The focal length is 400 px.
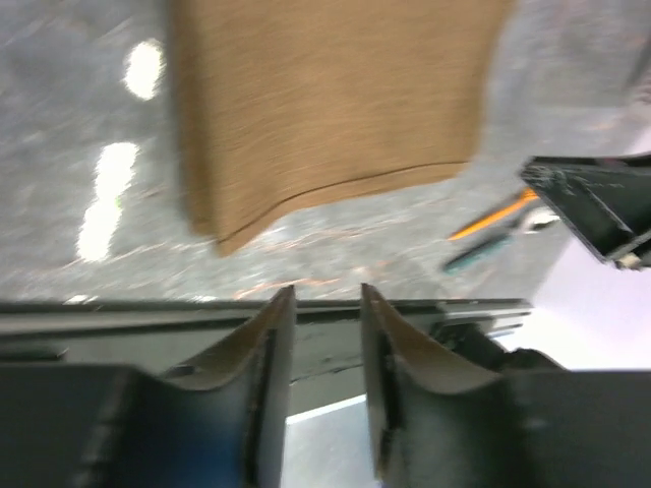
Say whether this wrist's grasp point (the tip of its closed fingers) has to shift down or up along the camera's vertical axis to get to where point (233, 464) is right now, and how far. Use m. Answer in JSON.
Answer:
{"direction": "down", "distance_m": 0.017}

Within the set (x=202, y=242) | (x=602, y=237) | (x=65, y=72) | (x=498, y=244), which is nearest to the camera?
(x=65, y=72)

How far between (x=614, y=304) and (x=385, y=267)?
22.63 inches

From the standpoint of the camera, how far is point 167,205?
20.5 centimetres

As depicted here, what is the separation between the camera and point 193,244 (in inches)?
8.94

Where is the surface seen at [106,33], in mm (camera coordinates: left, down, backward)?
(87, -82, -152)

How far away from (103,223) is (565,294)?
806 mm

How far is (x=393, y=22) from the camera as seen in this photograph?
0.749ft

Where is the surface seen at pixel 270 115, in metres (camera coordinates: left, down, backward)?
(0.032, -0.069, -0.210)

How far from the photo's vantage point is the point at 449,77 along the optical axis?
0.28 meters

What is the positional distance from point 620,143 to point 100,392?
0.78 meters

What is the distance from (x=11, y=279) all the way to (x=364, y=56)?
0.691 feet

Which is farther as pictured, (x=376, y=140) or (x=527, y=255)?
(x=527, y=255)

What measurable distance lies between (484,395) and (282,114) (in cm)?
20.0

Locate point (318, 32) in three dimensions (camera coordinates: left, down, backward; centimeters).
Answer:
(0.6, -10.9, -20.2)

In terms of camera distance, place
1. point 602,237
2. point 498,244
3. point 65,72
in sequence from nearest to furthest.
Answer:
1. point 65,72
2. point 602,237
3. point 498,244

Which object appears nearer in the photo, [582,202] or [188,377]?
[188,377]

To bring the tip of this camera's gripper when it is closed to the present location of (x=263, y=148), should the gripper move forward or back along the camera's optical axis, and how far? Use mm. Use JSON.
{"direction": "forward", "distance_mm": 69}

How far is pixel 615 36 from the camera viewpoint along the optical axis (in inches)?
16.51

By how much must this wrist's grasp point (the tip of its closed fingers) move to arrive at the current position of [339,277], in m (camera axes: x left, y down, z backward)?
(-0.008, 0.007, -0.183)

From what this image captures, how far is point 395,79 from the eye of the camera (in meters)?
0.25

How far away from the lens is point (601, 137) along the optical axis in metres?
0.55

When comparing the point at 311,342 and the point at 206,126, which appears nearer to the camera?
the point at 206,126

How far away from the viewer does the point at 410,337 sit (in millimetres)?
96

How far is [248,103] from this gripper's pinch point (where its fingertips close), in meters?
0.11

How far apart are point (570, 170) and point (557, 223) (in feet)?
1.36

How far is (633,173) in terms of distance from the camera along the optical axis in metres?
0.25
